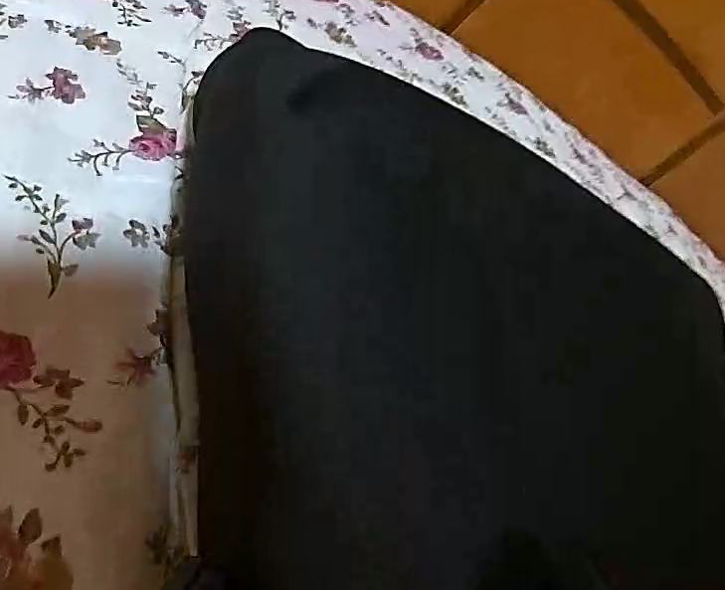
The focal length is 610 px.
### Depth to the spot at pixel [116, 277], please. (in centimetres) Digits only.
17.3

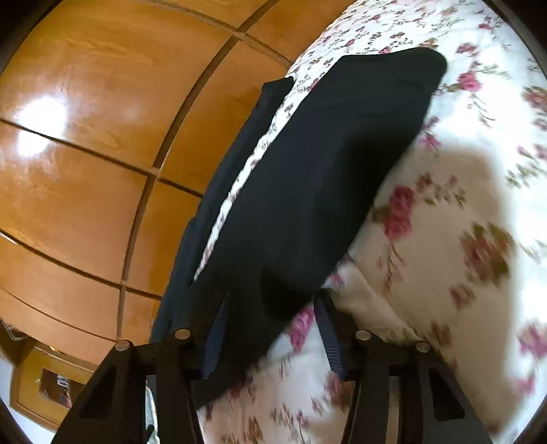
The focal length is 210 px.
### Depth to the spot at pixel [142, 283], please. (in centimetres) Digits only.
56.2

